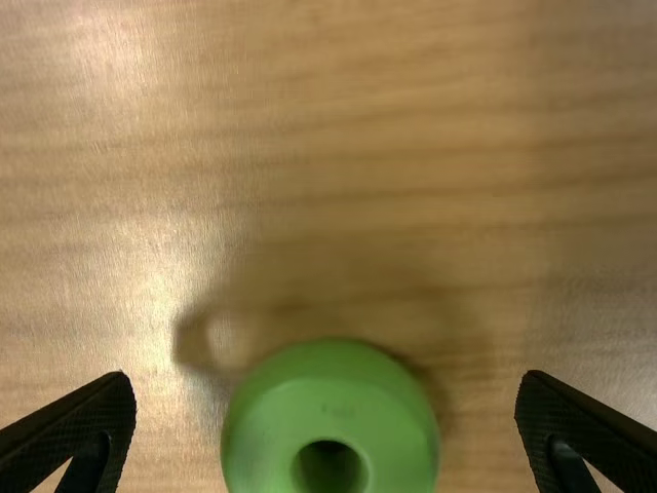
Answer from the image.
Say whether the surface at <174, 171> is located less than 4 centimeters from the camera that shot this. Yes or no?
no

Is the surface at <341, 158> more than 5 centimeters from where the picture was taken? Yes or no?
yes

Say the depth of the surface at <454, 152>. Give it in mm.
That's 95 millimeters.

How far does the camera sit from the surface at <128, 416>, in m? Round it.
The camera is 0.09 meters from the surface at <128, 416>.

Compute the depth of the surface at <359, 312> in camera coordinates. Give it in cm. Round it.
It's about 10 centimeters away.

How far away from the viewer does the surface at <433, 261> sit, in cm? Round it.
Somewhere near 10 centimeters.

